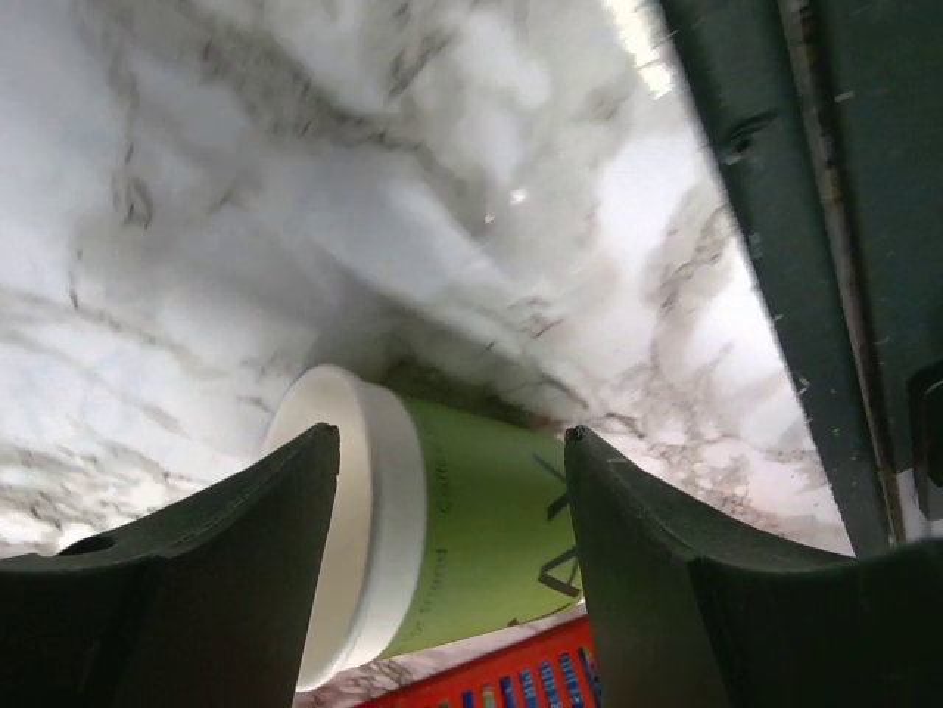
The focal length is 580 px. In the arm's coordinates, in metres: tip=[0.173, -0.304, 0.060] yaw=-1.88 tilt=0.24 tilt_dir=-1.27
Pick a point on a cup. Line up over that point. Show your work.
Cup: pixel (450, 546)
Going straight down, the gripper lands at: (426, 321)
Offset right in the picture ≈ -0.005 m, after correcting for the viewing angle (in raw pixels, the point is right of the landing spot)
Offset up in the picture ≈ -0.020 m
Picture right, in the arm's axes = (cos(yaw), sin(yaw)) = (cos(-1.88), sin(-1.88)) = (-0.304, -0.953)
Picture up, in the arm's axes = (-sin(yaw), cos(yaw)) = (0.953, -0.304)
Move = offset right * picture right + offset up * picture up = -0.005 * (-0.304, -0.953) + (-0.020) * (0.953, -0.304) = (-0.018, 0.011) m
New position = tip + move = (0.173, -0.304) + (-0.018, 0.011) = (0.155, -0.293) m
Distance to move = sqrt((-0.018)^2 + 0.011^2) = 0.021 m
Lined up before the move (within 0.02 m)? 0.021 >= 0.02, so no
